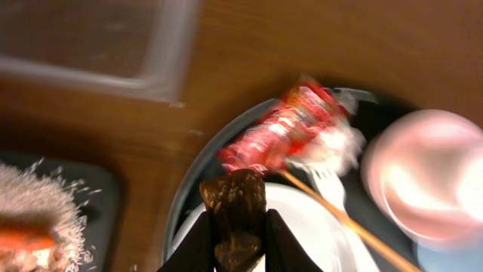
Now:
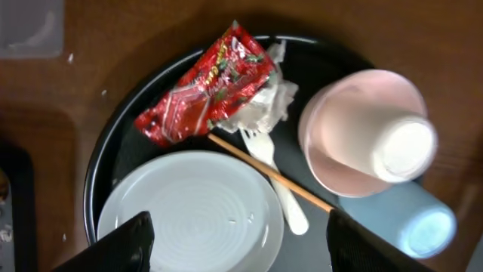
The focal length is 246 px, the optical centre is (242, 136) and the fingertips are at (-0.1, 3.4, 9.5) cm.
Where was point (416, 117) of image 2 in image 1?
out of view
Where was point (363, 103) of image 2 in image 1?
[434, 150]
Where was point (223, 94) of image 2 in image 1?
[295, 131]
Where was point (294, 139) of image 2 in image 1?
[360, 184]
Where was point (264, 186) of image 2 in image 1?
[336, 231]
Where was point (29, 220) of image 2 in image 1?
[111, 243]
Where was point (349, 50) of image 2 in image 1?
[405, 101]
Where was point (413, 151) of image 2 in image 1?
out of view
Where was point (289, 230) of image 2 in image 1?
out of view
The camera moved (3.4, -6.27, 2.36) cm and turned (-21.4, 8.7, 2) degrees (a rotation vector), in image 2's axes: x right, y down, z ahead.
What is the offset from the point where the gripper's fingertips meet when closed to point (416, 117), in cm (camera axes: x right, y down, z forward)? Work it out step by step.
Match in image 1: out of view, so can't triangulate
Estimated depth ≈ 18.5 cm
Right of the camera = (x − centre x) × depth ÷ focal length = (416 − 242) × 18.5 ÷ 246 = 13.1 cm
Down from the camera = (y − centre y) × depth ÷ focal length = (117 − 136) × 18.5 ÷ 246 = -1.4 cm
From the fingertips = (right, down, depth) − fingertips = (13.1, -1.4, 18.5) − (-0.1, 3.4, 9.5) = (13.2, -4.8, 9.0) cm
Between the fingers? no
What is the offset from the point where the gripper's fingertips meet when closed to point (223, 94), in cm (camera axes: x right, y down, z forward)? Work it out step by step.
Match in image 1: (295, 131)
Lens distortion: small
Without the rotation = (295, 131) rotated by (21.4, -8.7, -2) degrees = (257, 33)
Parallax in y = 33 − 94 = -61 px
Pixels from centre = 33 − 136 = -103 px
Depth = (focal length × move down − pixels from centre × move ahead) ÷ parallax = (246 × (-6.27) − (-103) × 2.36) ÷ (-61) = (-1542.42 − (-243.08)) ÷ (-61) = -1299.34 ÷ (-61) = 21.3 cm
Right of the camera = (x − centre x) × depth ÷ focal length = (223 − 242) × 21.3 ÷ 246 = -1.6 cm
Down from the camera = (y − centre y) × depth ÷ focal length = (94 − 136) × 21.3 ÷ 246 = -3.6 cm
From the fingertips = (right, down, depth) − fingertips = (-1.6, -3.6, 21.3) − (-0.1, 3.4, 9.5) = (-1.5, -7.0, 11.8) cm
Between the fingers? no
